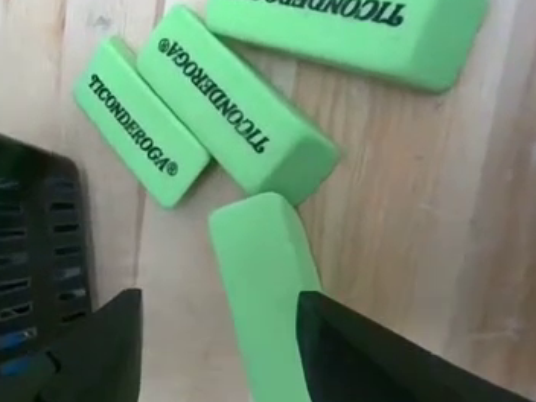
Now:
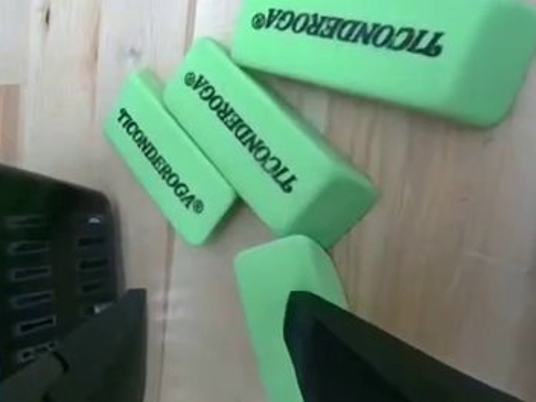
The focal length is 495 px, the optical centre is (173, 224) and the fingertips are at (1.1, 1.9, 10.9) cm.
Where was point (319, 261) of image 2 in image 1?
[288, 217]
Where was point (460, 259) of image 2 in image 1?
[413, 212]
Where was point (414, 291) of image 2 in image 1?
[372, 242]
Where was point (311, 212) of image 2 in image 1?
[282, 171]
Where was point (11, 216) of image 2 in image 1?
out of view
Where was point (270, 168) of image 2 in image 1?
[243, 130]
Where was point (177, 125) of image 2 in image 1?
[150, 91]
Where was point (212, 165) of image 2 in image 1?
[186, 128]
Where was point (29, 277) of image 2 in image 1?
[5, 238]
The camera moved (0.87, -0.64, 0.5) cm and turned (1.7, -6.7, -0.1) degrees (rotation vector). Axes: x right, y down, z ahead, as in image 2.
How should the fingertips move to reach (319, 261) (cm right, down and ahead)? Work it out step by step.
Match in image 1: (288, 217)
Lens distortion: small
Without the rotation = (288, 217) rotated by (-1.7, 6.7, 0.1) degrees = (351, 232)
Disparity in x = 351 − 319 = 32 px
Pixels from centre = 351 − 173 = 178 px
Depth = (focal length × move right − pixels from centre × move ahead) ÷ disparity = (495 × 0.87 − 178 × 0.5) ÷ 32 = (430.65 − 89) ÷ 32 = 341.65 ÷ 32 = 10.7 cm
Right of the camera = (x − centre x) × depth ÷ focal length = (319 − 173) × 10.7 ÷ 495 = 3.2 cm
Down from the camera = (y − centre y) × depth ÷ focal length = (261 − 224) × 10.7 ÷ 495 = 0.8 cm
From the fingertips = (right, down, depth) − fingertips = (3.2, 0.8, 10.7) − (1.1, 1.9, 10.9) = (2.1, -1.1, -0.2) cm
Is that point where the fingertips would close? maybe
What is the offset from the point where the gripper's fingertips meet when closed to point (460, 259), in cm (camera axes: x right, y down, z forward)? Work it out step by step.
Match in image 1: (413, 212)
Lens distortion: small
Without the rotation = (413, 212) rotated by (-1.7, 6.7, 0.1) degrees = (489, 227)
Disparity in y = 227 − 259 = -32 px
Pixels from centre = 227 − 224 = 3 px
Depth = (focal length × move down − pixels from centre × move ahead) ÷ disparity = (495 × (-0.64) − 3 × 0.5) ÷ (-32) = (-316.8 − 1.5) ÷ (-32) = -318.3 ÷ (-32) = 9.9 cm
Right of the camera = (x − centre x) × depth ÷ focal length = (460 − 173) × 9.9 ÷ 495 = 5.7 cm
Down from the camera = (y − centre y) × depth ÷ focal length = (259 − 224) × 9.9 ÷ 495 = 0.7 cm
From the fingertips = (right, down, depth) − fingertips = (5.7, 0.7, 9.9) − (1.1, 1.9, 10.9) = (4.6, -1.2, -1.0) cm
Is that point where the fingertips would close? maybe
